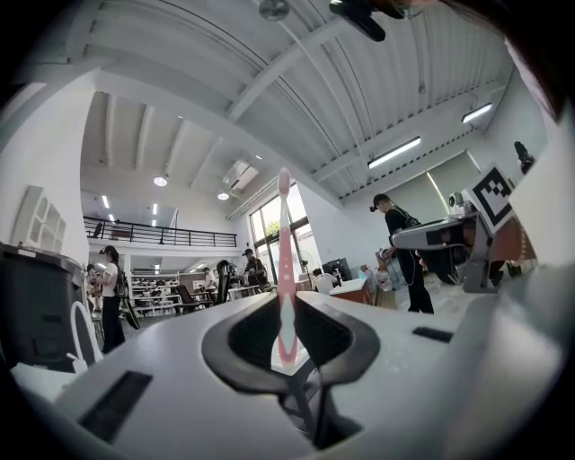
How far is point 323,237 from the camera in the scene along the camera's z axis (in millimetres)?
4387

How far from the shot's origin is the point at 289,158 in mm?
1934

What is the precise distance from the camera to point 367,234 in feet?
11.79

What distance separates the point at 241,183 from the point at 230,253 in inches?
141.23

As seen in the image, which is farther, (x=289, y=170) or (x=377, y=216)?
(x=377, y=216)

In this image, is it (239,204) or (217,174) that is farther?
(239,204)

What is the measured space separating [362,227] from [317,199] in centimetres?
181.9

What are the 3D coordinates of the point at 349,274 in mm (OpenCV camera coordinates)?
(1707, 1283, 3373)

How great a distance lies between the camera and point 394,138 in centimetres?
175.9

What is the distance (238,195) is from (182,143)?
348.6cm

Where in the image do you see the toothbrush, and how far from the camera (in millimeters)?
(284, 261), 112 millimeters

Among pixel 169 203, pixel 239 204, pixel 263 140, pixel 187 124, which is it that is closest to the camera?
pixel 263 140

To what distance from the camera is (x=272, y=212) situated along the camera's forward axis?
21.653 feet

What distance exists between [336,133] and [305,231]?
385.9 centimetres

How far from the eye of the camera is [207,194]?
6750 millimetres

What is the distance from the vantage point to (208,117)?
38.96 inches

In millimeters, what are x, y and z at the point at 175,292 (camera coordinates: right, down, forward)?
(-4494, 2659, 4295)

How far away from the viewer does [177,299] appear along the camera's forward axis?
14.354 feet
